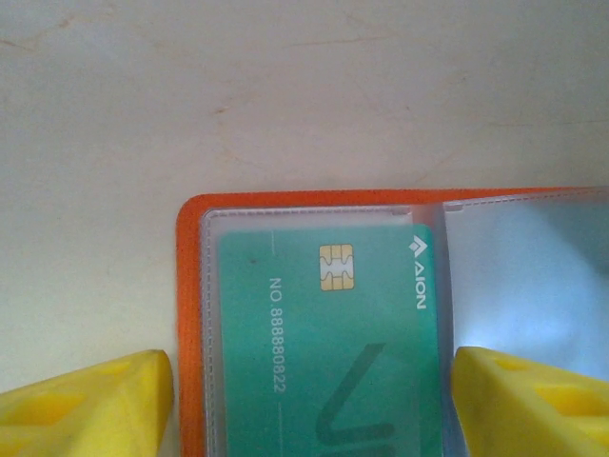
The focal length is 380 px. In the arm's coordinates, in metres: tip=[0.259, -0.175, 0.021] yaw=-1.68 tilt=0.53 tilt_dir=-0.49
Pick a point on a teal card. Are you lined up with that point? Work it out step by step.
Teal card: at (328, 308)
Spot straight below the gripper: (311, 367)
Offset right in the picture ≈ 0.004 m
Offset up in the picture ≈ 0.016 m
Picture right, in the arm's axes = (cos(yaw), sin(yaw)) = (cos(-1.68), sin(-1.68)) = (-0.109, -0.994)
Picture up, in the arm's axes = (-sin(yaw), cos(yaw)) = (0.994, -0.109)
Move = offset right · picture right + offset up · picture up = 0.004 · (-0.109, -0.994) + 0.016 · (0.994, -0.109) = (0.015, -0.006) m
Goal = tip + move = (0.259, -0.175) + (0.015, -0.006) = (0.274, -0.181) m
Length of the move = √(0.015² + (-0.006)²) = 0.016 m
Lined up (within 0.02 m)? 0.016 < 0.02, so yes
